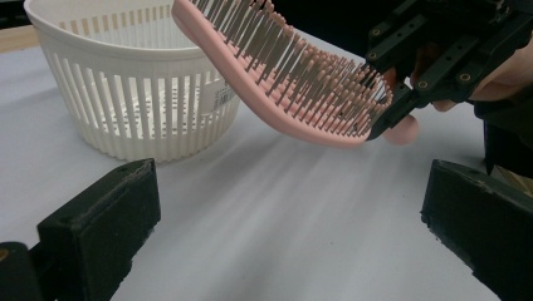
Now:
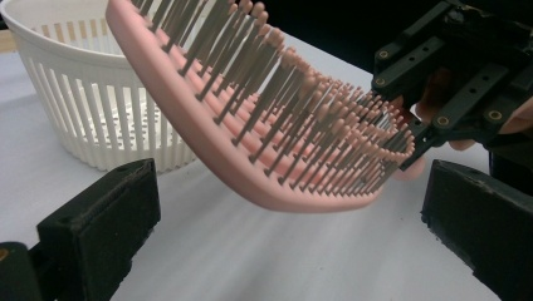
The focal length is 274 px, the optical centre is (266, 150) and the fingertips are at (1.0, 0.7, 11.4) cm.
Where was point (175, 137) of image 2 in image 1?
[190, 125]
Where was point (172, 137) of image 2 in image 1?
[188, 125]
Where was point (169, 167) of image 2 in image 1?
[183, 155]
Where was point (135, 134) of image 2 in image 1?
[154, 122]
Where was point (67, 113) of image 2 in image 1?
[89, 104]
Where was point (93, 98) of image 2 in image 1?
[115, 88]
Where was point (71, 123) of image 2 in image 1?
[92, 114]
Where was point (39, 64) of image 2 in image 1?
[64, 59]
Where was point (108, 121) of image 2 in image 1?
[129, 110]
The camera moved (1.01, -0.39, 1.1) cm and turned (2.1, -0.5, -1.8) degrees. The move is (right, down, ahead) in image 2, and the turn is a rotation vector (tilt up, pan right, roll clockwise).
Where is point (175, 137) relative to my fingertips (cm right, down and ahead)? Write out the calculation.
Same point in image 1: (190, 125)
Lens distortion: small
Corrected for the turn = (190, 125) rotated by (-2.1, 0.5, 1.8) degrees = (193, 133)
Disparity in x = 193 - 175 = 18 px
Pixels from centre = 193 - 266 = -73 px
Depth = (focal length * move right - pixels from centre * move ahead) / disparity = (274 * 1.01 - (-73) * 1.1) / 18 = (276.74 - (-80.3)) / 18 = 357.04 / 18 = 19.8 cm
Right of the camera = (x - centre x) * depth / focal length = (175 - 266) * 19.8 / 274 = -6.6 cm
Down from the camera = (y - centre y) * depth / focal length = (137 - 150) * 19.8 / 274 = -0.9 cm
Offset = (right, down, depth) - fingertips = (-6.6, -0.9, 19.8) - (1.0, 0.7, 11.4) = (-7.6, -1.6, 8.4) cm
Is that point where the fingertips would close? no
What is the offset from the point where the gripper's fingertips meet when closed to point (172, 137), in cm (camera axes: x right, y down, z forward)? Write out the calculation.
Same point in image 1: (188, 125)
Lens distortion: small
Corrected for the turn = (188, 125) rotated by (-2.1, 0.5, 1.8) degrees = (191, 133)
Disparity in x = 191 - 172 = 19 px
Pixels from centre = 191 - 266 = -75 px
Depth = (focal length * move right - pixels from centre * move ahead) / disparity = (274 * 1.01 - (-75) * 1.1) / 19 = (276.74 - (-82.5)) / 19 = 359.24 / 19 = 18.9 cm
Right of the camera = (x - centre x) * depth / focal length = (172 - 266) * 18.9 / 274 = -6.5 cm
Down from the camera = (y - centre y) * depth / focal length = (137 - 150) * 18.9 / 274 = -0.9 cm
Offset = (right, down, depth) - fingertips = (-6.5, -0.9, 18.9) - (1.0, 0.7, 11.4) = (-7.5, -1.6, 7.5) cm
Is that point where the fingertips would close? no
